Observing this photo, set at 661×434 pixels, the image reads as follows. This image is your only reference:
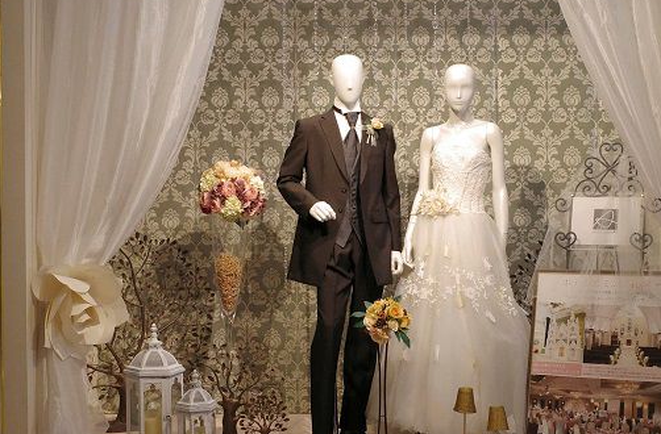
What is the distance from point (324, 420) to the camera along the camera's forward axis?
16.9 ft

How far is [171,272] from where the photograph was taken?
5.99 m

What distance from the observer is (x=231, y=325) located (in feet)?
19.3

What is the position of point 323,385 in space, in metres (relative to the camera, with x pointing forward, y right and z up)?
(5.18, -0.03, -0.75)

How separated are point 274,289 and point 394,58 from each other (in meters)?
1.34

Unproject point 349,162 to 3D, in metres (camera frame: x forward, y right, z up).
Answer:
(5.26, 0.08, 0.24)

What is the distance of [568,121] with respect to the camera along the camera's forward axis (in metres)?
6.14

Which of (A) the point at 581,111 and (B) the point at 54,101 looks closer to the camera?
(B) the point at 54,101

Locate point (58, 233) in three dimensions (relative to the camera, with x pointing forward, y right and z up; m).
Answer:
(4.78, -1.13, -0.07)

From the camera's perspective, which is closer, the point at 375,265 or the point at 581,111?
the point at 375,265

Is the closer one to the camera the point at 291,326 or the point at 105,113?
the point at 105,113

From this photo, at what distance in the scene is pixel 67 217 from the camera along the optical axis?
4.79m

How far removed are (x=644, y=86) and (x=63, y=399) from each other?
9.03 ft

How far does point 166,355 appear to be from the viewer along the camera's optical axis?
4.90m

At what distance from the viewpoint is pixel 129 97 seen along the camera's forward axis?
15.9 feet

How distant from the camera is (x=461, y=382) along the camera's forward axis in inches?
204

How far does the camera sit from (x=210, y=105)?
19.8 ft

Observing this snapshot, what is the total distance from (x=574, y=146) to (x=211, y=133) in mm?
1876

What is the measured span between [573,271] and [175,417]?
1845 mm

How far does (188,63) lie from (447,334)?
1.63 m

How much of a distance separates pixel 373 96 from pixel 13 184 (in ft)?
7.04
